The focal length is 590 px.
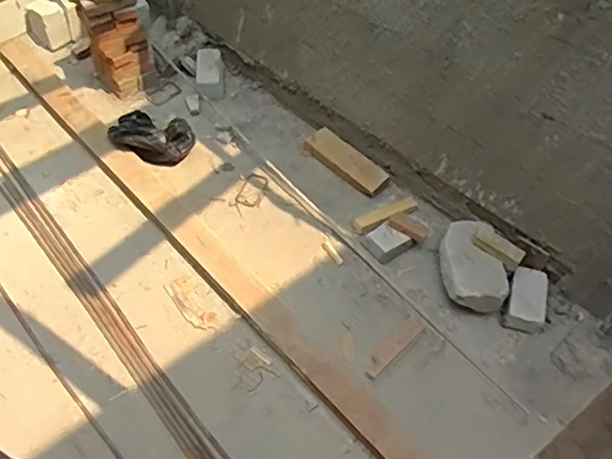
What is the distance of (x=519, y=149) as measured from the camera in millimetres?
1681

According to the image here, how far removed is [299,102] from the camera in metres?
2.217

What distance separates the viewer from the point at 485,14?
1546mm

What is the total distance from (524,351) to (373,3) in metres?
1.099

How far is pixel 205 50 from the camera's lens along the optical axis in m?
2.343

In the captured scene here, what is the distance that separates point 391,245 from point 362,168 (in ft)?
1.081

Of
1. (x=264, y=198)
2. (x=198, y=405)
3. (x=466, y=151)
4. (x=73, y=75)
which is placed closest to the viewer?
(x=198, y=405)

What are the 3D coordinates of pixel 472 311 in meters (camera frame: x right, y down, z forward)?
(0.499, 0.247, 1.785)

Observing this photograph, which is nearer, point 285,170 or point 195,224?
point 195,224

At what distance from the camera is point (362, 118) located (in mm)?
2065

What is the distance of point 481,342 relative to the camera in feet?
5.715

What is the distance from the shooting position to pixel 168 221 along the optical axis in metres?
1.900

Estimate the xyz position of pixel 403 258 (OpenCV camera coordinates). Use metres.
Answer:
(0.316, 0.094, 1.920)

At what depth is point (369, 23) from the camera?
1820 millimetres

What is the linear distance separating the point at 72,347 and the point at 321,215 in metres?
0.891

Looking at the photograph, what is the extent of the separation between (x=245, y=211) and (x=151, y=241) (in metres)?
0.337

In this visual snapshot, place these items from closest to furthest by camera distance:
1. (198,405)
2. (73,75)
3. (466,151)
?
(198,405) → (466,151) → (73,75)

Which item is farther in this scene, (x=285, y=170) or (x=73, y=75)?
(x=73, y=75)

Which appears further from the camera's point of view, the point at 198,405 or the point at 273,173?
the point at 273,173

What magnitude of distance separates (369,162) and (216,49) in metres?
0.796

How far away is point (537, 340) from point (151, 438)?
1.077m

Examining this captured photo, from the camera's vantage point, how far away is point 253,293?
1.778 metres

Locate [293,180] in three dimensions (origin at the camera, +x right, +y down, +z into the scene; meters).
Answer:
(-0.047, -0.177, 2.109)
